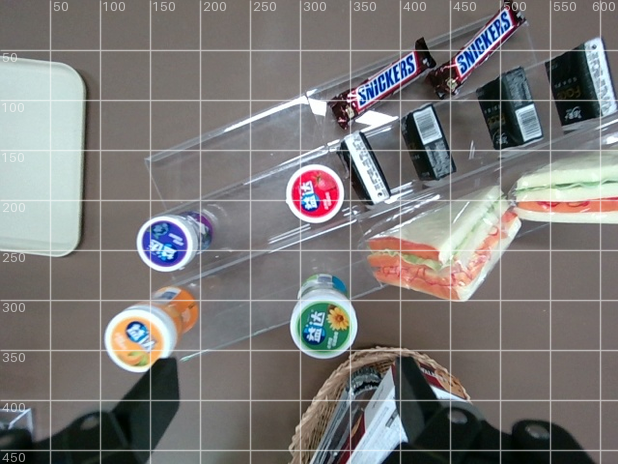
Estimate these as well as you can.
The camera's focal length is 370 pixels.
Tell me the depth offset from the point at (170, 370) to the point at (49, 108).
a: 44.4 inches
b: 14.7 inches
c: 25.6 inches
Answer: b
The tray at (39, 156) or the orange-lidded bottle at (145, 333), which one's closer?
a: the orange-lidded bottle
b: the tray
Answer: a
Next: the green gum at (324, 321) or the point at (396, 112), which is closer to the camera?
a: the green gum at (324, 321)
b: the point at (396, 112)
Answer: a
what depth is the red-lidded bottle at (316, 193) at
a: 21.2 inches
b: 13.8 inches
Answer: b
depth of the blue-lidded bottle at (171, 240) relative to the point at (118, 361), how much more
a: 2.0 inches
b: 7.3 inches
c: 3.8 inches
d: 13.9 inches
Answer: a
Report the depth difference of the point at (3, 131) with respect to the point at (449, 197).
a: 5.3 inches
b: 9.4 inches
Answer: a
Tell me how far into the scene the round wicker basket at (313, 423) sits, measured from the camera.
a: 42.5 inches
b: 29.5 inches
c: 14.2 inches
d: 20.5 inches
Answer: d
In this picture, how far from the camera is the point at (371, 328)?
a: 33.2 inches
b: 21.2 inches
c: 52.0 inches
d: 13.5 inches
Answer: b
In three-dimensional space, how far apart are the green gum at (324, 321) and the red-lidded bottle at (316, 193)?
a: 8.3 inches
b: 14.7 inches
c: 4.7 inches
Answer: c
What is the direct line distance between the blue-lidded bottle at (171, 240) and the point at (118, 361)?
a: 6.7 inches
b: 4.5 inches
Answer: b
